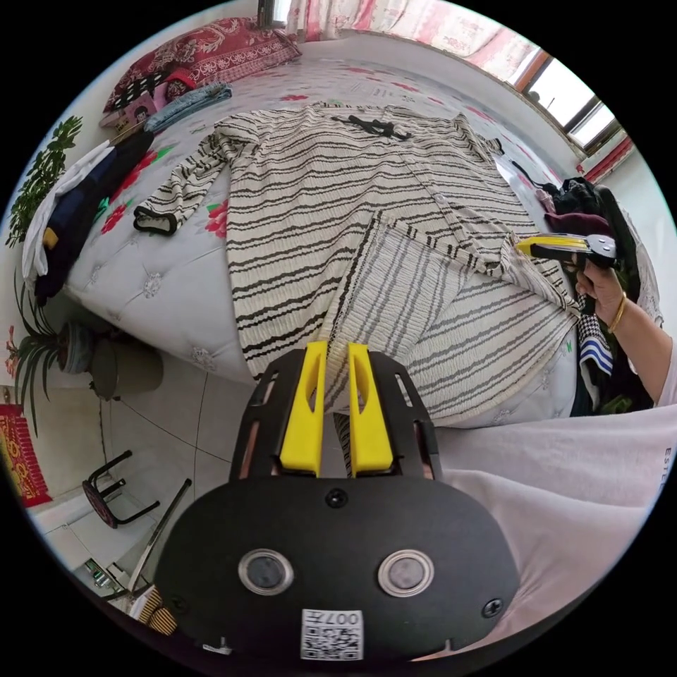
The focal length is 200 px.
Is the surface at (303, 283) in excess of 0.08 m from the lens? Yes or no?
yes
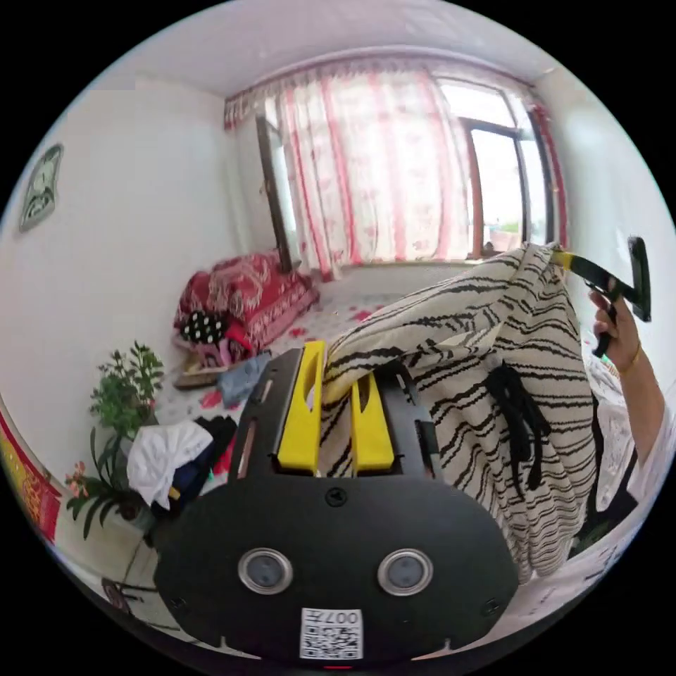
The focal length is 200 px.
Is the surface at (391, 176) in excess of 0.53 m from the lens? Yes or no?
yes
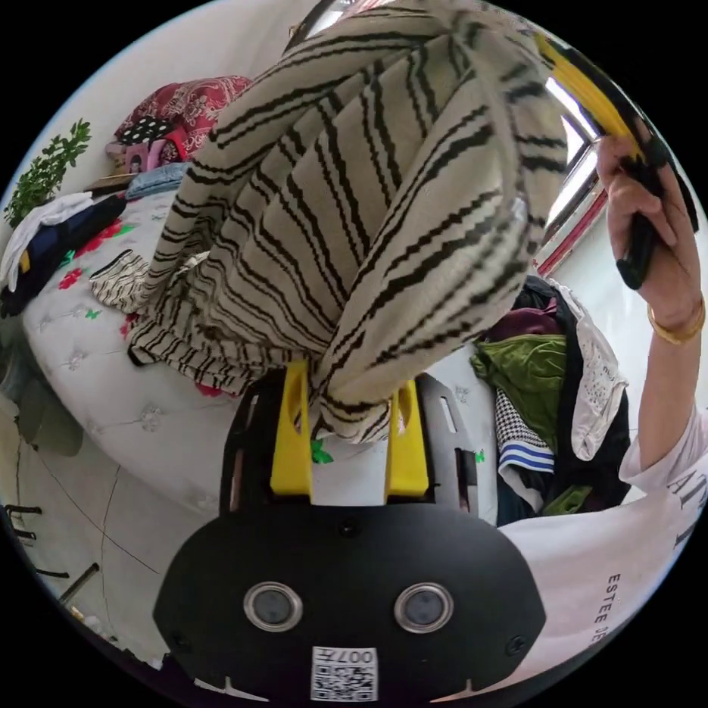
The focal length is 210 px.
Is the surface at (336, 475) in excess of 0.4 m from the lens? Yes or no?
no
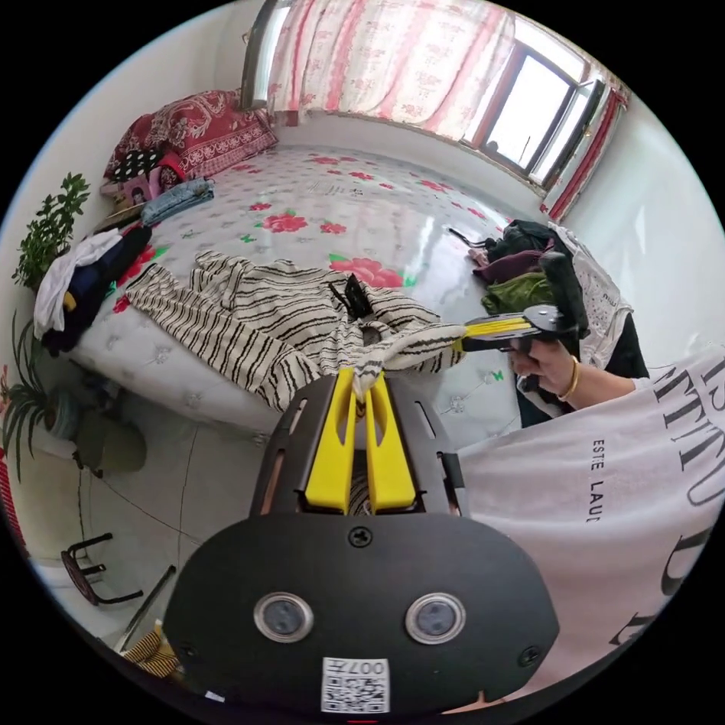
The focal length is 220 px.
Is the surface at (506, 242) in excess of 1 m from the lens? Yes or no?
no
